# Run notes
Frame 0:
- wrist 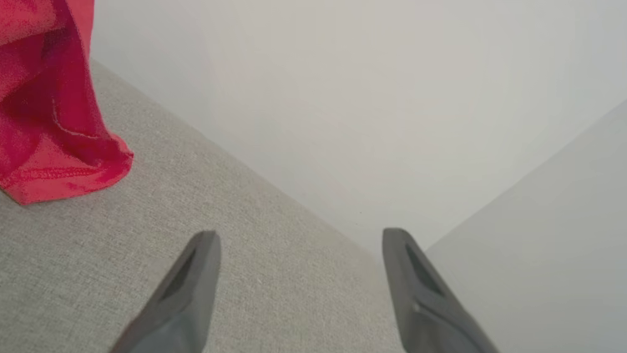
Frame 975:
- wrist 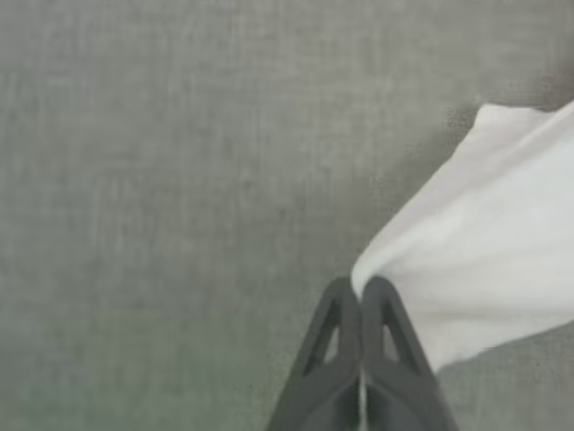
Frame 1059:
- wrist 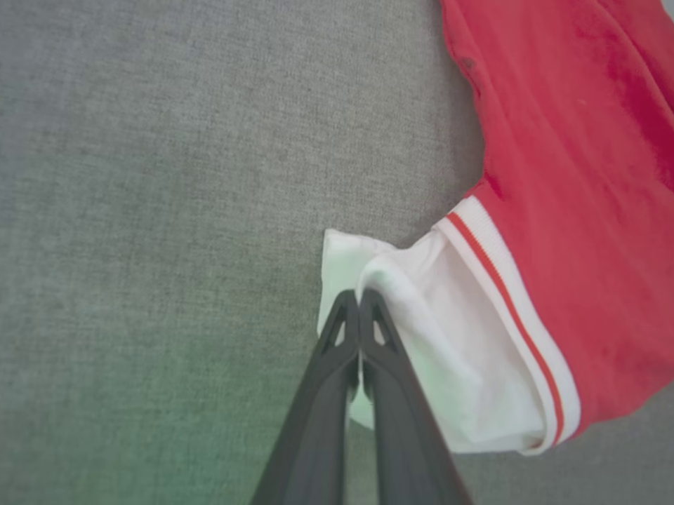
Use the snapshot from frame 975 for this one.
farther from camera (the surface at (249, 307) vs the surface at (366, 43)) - The surface at (366, 43)
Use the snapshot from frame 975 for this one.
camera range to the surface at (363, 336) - 8.2 centimeters
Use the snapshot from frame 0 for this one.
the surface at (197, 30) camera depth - 55.1 centimeters
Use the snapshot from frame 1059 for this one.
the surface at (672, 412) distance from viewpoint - 16.8 centimeters
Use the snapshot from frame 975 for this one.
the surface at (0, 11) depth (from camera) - 19.5 centimeters
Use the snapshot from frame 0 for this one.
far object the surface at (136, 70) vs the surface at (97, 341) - The surface at (136, 70)
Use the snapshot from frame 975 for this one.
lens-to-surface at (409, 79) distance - 17.9 centimeters
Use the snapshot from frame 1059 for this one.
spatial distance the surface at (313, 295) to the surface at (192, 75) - 8.8 centimeters
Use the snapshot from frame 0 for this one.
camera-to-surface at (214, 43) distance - 56.4 centimeters
